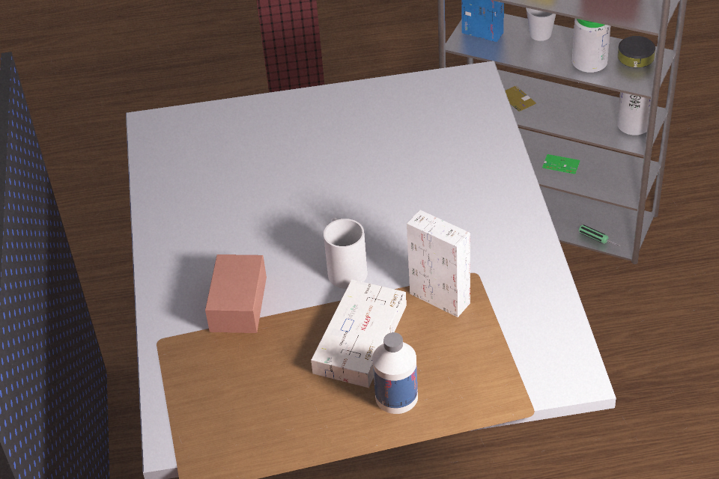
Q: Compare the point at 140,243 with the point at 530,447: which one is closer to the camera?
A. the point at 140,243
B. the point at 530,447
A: A. the point at 140,243
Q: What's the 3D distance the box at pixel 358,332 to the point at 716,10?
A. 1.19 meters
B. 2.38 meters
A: B. 2.38 meters
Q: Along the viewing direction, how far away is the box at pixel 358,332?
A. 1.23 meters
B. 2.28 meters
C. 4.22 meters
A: B. 2.28 meters
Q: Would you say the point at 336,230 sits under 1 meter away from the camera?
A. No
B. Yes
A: A. No
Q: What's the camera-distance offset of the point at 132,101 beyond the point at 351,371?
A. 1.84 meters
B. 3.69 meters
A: A. 1.84 meters
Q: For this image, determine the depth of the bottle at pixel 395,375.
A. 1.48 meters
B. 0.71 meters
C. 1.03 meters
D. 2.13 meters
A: D. 2.13 meters
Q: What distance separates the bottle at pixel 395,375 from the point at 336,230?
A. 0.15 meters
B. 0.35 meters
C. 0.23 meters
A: B. 0.35 meters
